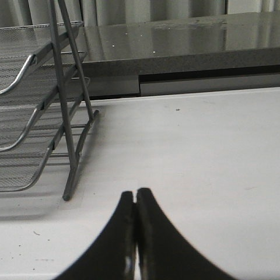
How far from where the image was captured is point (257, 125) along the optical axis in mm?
529

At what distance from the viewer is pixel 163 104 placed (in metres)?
0.639

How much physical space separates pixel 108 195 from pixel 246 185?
18.6 cm

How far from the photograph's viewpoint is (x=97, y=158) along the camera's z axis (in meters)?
0.477

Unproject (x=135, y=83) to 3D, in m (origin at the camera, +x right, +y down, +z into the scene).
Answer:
(-0.012, -0.134, 0.673)

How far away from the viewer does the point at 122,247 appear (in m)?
0.074

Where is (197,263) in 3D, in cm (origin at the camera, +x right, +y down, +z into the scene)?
(1.3, 2.8, 6.7)

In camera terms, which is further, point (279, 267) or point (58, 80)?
point (58, 80)

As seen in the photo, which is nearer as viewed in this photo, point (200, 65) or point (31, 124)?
point (31, 124)

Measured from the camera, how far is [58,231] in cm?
34.5

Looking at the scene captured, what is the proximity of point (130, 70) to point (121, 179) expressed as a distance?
1.042 feet

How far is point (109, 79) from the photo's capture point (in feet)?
2.199

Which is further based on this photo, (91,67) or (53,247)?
(91,67)

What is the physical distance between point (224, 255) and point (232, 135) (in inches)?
9.88

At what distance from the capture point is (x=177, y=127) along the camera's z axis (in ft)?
1.792

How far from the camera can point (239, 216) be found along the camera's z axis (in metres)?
0.345

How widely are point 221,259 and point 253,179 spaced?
0.468 ft
